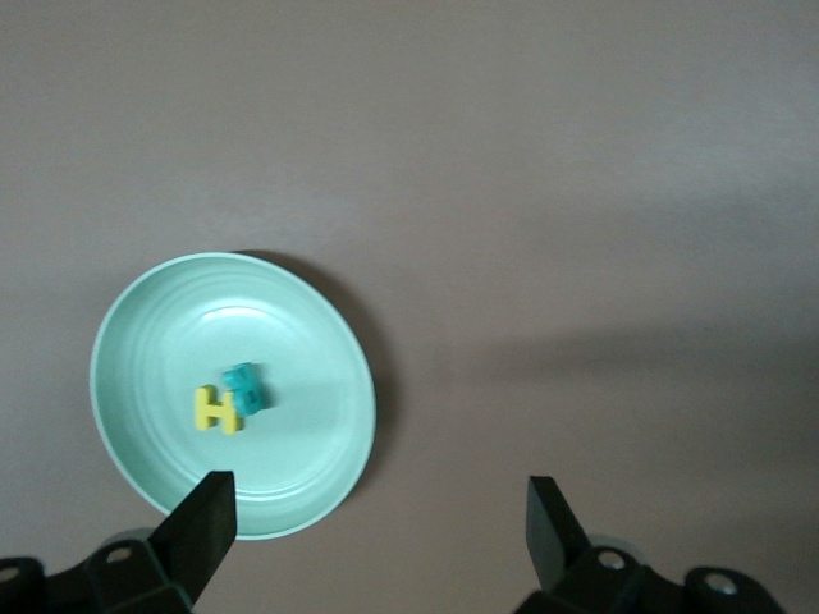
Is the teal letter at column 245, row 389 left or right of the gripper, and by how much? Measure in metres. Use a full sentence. The side-to-side move that centers the gripper on the teal letter at column 245, row 389 is 0.103 m left.
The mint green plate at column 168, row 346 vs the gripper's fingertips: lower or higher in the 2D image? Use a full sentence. The mint green plate at column 168, row 346 is higher in the 2D image.
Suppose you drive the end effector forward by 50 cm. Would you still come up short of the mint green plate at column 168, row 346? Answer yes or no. No
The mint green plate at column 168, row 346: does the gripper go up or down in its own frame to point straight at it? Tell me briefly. Move up.
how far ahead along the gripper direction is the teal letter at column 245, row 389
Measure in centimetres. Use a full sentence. The forward distance from the fingertips along the gripper's axis to the teal letter at column 245, row 389 is 16.8 cm.
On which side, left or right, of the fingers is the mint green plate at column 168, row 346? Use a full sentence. With the gripper as reference, the mint green plate at column 168, row 346 sits to the left.
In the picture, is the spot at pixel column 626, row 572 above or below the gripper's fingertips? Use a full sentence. The spot at pixel column 626, row 572 appears below the gripper's fingertips in the picture.
